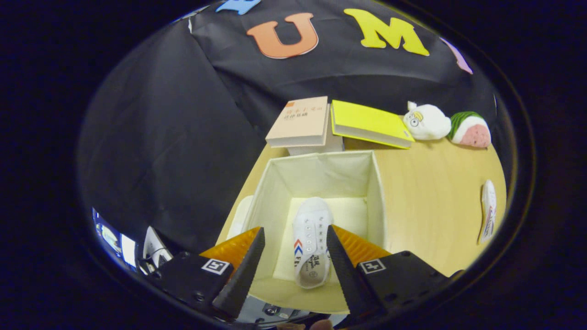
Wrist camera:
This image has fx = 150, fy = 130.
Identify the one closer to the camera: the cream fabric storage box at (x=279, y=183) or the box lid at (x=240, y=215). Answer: cream fabric storage box
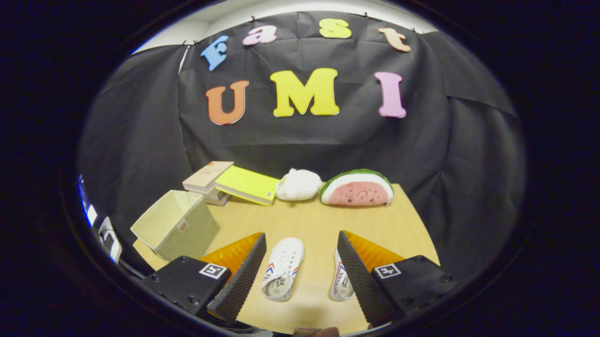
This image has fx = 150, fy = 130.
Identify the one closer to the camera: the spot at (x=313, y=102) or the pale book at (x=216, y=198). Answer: pale book at (x=216, y=198)
